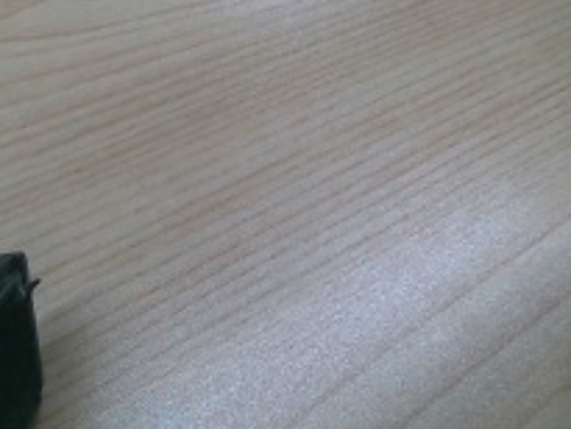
Q1. what is distance of pixel (360,23) to the camera
Use centimetres.
A1. About 13.6 cm

Q2. Given 20 cm, is pixel (171,349) nearer the camera than that?
A2. Yes

Q3. What distance is there between pixel (90,324) and pixel (360,23), in centimetres?
A3. About 8.6 cm

Q4. Tell me how far it is between pixel (229,330) and pixel (360,307). Use centimetres.
A4. About 2.3 cm

Q5. what is distance of pixel (90,324) to the camera
Use centimetres.
A5. About 10.2 cm

Q6. Checking: how far is pixel (229,330) from my camera right now, in centimetres?
A6. About 10.2 cm

Q7. I want to know how far pixel (82,162) is from the camera. Use centimetres.
A7. About 11.7 cm

Q8. Determine whether pixel (54,263) is located at a distance greater than 20 cm from the camera.
A8. No

